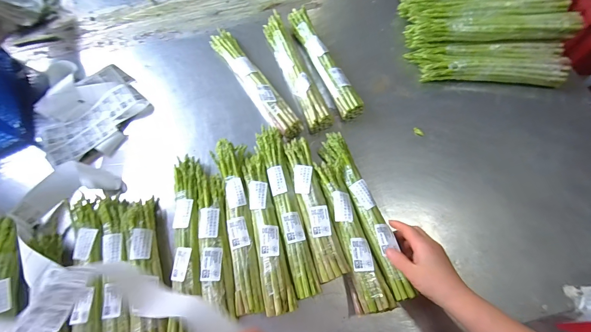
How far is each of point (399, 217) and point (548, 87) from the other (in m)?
0.409

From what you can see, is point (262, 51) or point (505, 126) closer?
point (505, 126)

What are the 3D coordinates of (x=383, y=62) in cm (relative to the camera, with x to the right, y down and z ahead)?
(19.3, -22.8, 63.9)

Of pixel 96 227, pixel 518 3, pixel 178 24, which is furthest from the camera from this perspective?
pixel 178 24

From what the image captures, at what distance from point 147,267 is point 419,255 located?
0.417 metres

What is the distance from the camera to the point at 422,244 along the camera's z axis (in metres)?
0.409

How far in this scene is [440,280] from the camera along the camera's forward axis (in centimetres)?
38.0

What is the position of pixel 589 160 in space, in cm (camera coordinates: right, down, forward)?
(52.3, -0.9, 51.9)

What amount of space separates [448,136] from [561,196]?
0.204 meters

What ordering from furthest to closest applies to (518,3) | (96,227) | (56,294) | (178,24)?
(178,24)
(518,3)
(96,227)
(56,294)

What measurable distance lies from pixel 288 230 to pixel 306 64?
0.386 metres

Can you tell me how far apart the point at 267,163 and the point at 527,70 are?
52.6cm

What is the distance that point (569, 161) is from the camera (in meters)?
0.519

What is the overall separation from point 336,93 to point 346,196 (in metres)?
0.209

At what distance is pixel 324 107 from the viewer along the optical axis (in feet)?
1.817

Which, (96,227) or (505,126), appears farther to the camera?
(505,126)

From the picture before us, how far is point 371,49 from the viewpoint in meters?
0.655

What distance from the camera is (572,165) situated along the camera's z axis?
51.8 centimetres

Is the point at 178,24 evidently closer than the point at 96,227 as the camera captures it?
No

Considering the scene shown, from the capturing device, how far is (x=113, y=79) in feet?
2.020

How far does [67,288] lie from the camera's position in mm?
432

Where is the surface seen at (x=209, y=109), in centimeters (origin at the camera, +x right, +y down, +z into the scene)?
(-18.6, -12.2, 62.7)

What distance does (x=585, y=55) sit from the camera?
1.360 metres
